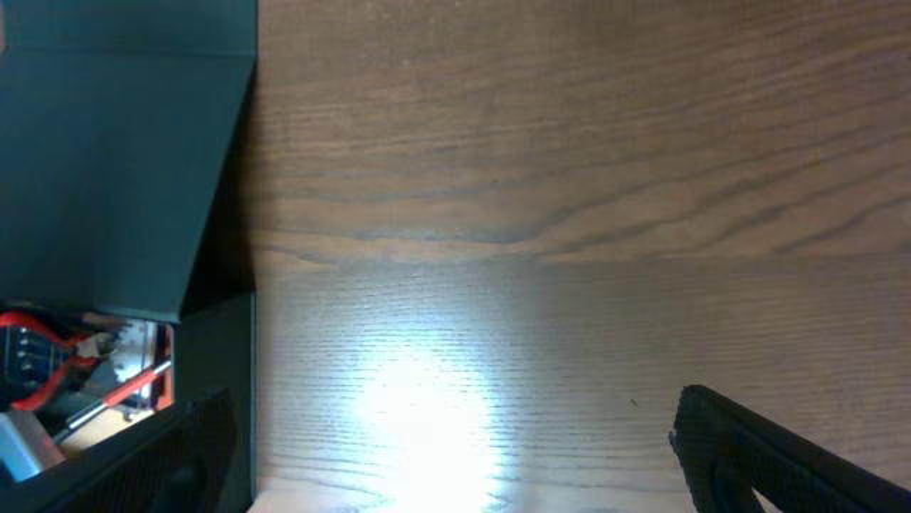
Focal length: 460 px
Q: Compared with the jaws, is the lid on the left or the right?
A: Left.
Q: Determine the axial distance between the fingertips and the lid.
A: 26 centimeters.
